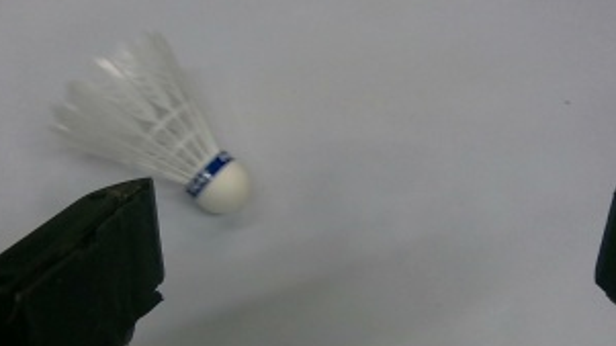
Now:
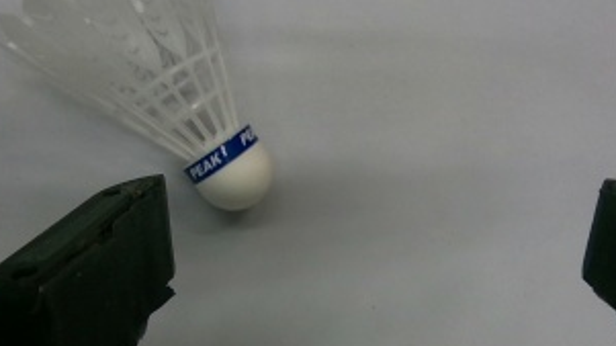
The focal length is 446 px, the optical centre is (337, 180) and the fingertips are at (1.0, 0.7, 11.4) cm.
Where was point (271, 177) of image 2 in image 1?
[249, 184]
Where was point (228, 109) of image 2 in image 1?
[208, 141]
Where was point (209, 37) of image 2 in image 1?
[185, 96]
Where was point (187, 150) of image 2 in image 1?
[185, 175]
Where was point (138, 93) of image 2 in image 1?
[146, 139]
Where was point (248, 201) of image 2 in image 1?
[234, 205]
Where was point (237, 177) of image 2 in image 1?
[222, 186]
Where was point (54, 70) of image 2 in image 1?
[88, 137]
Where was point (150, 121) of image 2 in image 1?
[157, 159]
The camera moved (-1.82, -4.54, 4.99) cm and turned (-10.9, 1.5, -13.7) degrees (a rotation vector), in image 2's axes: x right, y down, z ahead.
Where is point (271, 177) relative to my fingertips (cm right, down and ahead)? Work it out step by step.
Match in image 1: (249, 184)
Lens distortion: small
Corrected for the turn = (249, 184) rotated by (10.9, -1.5, 13.7) degrees = (247, 76)
Shift in y = 76 − 177 = -101 px
Pixels from centre = 76 − 180 = -104 px
Depth = (focal length × move down − pixels from centre × move ahead) ÷ shift = (446 × (-4.54) − (-104) × 4.99) ÷ (-101) = (-2024.84 − (-518.96)) ÷ (-101) = -1505.88 ÷ (-101) = 14.9 cm
Right of the camera = (x − centre x) × depth ÷ focal length = (271 − 337) × 14.9 ÷ 446 = -2.2 cm
Down from the camera = (y − centre y) × depth ÷ focal length = (177 − 180) × 14.9 ÷ 446 = -0.1 cm
Offset = (right, down, depth) − fingertips = (-2.2, -0.1, 14.9) − (1.0, 0.7, 11.4) = (-3.2, -0.8, 3.5) cm
If I closed now, would that point be between the fingertips? no
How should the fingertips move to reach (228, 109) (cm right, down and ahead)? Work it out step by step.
Match in image 1: (208, 141)
Lens distortion: small
Corrected for the turn = (208, 141) rotated by (10.9, -1.5, 13.7) degrees = (214, 20)
Shift in y = 20 − 109 = -89 px
Pixels from centre = 20 − 180 = -160 px
Depth = (focal length × move down − pixels from centre × move ahead) ÷ shift = (446 × (-4.54) − (-160) × 4.99) ÷ (-89) = (-2024.84 − (-798.4)) ÷ (-89) = -1226.44 ÷ (-89) = 13.8 cm
Right of the camera = (x − centre x) × depth ÷ focal length = (228 − 337) × 13.8 ÷ 446 = -3.4 cm
Down from the camera = (y − centre y) × depth ÷ focal length = (109 − 180) × 13.8 ÷ 446 = -2.2 cm
Offset = (right, down, depth) − fingertips = (-3.4, -2.2, 13.8) − (1.0, 0.7, 11.4) = (-4.4, -2.9, 2.4) cm
If I closed now, would that point be between the fingertips? no
